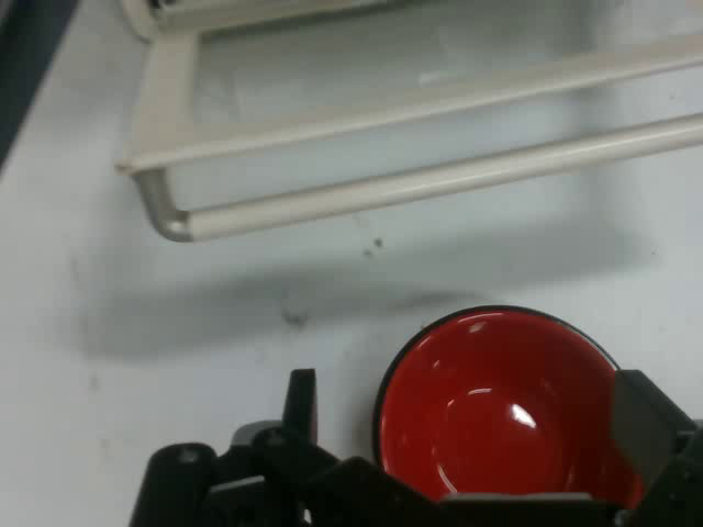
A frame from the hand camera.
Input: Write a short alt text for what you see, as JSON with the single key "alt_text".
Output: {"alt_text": "A red bowl with a black rim on a white surface, between black gripper fingers and near a cream-framed glass panel with a long handle"}
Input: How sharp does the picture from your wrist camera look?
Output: Slightly soft and blurry
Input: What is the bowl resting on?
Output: The bowl is resting on a white surface with a few small dark marks.
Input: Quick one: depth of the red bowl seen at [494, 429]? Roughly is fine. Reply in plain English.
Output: Somewhere near 44 centimeters.
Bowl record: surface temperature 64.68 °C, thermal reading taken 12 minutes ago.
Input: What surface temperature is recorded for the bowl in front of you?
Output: 64.68 °C
